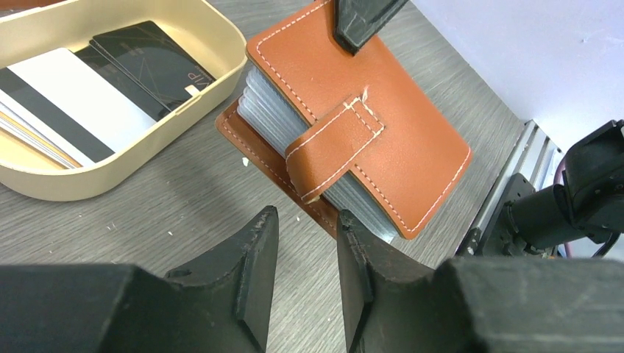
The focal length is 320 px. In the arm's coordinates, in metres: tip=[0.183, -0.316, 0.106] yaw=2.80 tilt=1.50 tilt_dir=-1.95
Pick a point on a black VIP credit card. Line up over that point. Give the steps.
Black VIP credit card: pixel (143, 51)
Spot straight below the gripper: (306, 216)
Gap right in the image ≈ -0.109 m
Gap up in the image ≈ 0.152 m
Image right, in the arm's axes = (cos(yaw), sin(yaw)) = (cos(2.80), sin(2.80)) = (-0.942, 0.335)
Image up, in the arm's axes = (-sin(yaw), cos(yaw)) = (-0.335, -0.942)
Move = gap right * image right + gap up * image up = -0.109 * (-0.942, 0.335) + 0.152 * (-0.335, -0.942) = (0.052, -0.180) m
New position = tip + move = (0.183, -0.316) + (0.052, -0.180) = (0.235, -0.496) m
Length of the move = sqrt(0.052^2 + (-0.180)^2) = 0.187 m
Lined up to begin with (within 0.02 m)? 0.187 >= 0.02, so no
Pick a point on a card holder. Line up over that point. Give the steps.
Card holder: pixel (380, 136)
Spot straight below the gripper: (306, 216)
Gap right in the image ≈ 0.011 m
Gap up in the image ≈ 0.018 m
Image right, in the arm's axes = (cos(yaw), sin(yaw)) = (cos(2.80), sin(2.80)) = (-0.942, 0.335)
Image up, in the arm's axes = (-sin(yaw), cos(yaw)) = (-0.335, -0.942)
Move = gap right * image right + gap up * image up = 0.011 * (-0.942, 0.335) + 0.018 * (-0.335, -0.942) = (-0.016, -0.013) m
New position = tip + move = (0.183, -0.316) + (-0.016, -0.013) = (0.167, -0.329) m
Length of the move = sqrt((-0.016)^2 + (-0.013)^2) = 0.021 m
Lined up to begin with (within 0.02 m)? 0.021 >= 0.02, so no
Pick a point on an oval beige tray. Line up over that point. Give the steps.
Oval beige tray: pixel (61, 25)
Spot straight below the gripper: (306, 216)
Gap right in the image ≈ -0.153 m
Gap up in the image ≈ 0.129 m
Image right, in the arm's axes = (cos(yaw), sin(yaw)) = (cos(2.80), sin(2.80)) = (-0.942, 0.335)
Image up, in the arm's axes = (-sin(yaw), cos(yaw)) = (-0.335, -0.942)
Move = gap right * image right + gap up * image up = -0.153 * (-0.942, 0.335) + 0.129 * (-0.335, -0.942) = (0.101, -0.173) m
New position = tip + move = (0.183, -0.316) + (0.101, -0.173) = (0.284, -0.489) m
Length of the move = sqrt(0.101^2 + (-0.173)^2) = 0.200 m
Lined up to begin with (within 0.02 m)? 0.200 >= 0.02, so no
